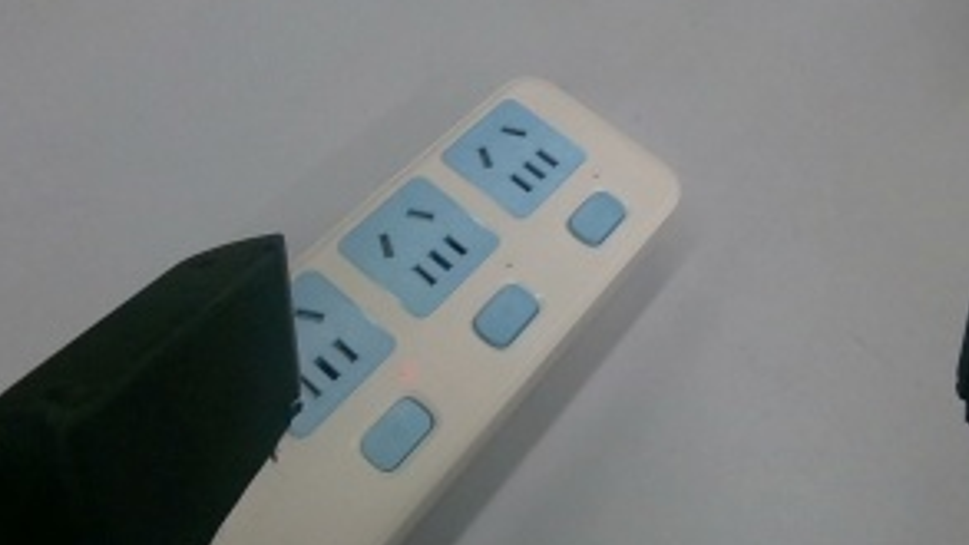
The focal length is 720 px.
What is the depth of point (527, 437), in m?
0.21
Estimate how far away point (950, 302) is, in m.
0.26
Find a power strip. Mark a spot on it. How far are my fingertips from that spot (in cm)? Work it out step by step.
Where the fingertips would meet: at (623, 262), depth ≈ 11.4 cm
Power strip: at (451, 282), depth ≈ 20.1 cm
Forward = object depth − fingertip depth = 20.1 − 11.4 = 8.7 cm
Right of the fingertips ≈ -4.1 cm
Down from the fingertips ≈ 1.1 cm
Distance = √(forward² + right² + down²) = √(8.7² + (-4.1)² + 1.1²) = 9.7 cm
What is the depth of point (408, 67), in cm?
27.4
